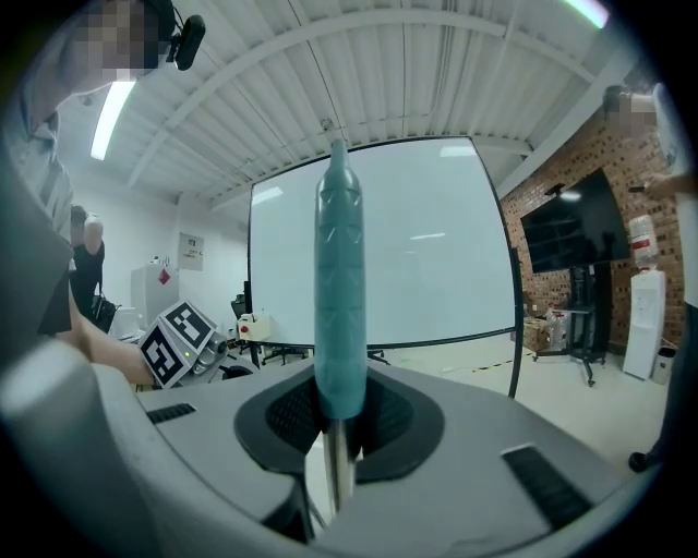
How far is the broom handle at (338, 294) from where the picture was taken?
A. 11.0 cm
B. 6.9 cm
B
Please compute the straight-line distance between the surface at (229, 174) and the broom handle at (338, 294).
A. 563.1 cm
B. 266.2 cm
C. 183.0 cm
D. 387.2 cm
B
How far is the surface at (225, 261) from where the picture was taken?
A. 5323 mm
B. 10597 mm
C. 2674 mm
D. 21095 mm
C
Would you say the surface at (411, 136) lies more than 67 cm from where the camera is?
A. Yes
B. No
A
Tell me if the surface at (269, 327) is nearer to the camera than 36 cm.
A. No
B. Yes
A
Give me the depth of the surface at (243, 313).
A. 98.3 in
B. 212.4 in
A
